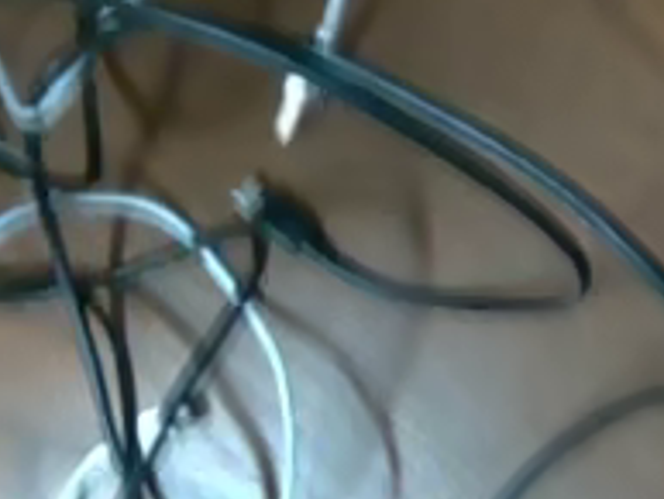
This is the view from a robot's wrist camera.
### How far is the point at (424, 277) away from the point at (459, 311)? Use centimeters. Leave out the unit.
1.5

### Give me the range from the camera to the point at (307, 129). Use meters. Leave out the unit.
0.354

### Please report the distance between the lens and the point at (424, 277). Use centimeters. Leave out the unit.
34.1

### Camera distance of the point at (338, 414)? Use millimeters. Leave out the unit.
345

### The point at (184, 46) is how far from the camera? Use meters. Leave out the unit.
0.367

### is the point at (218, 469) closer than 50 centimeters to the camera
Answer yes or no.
yes

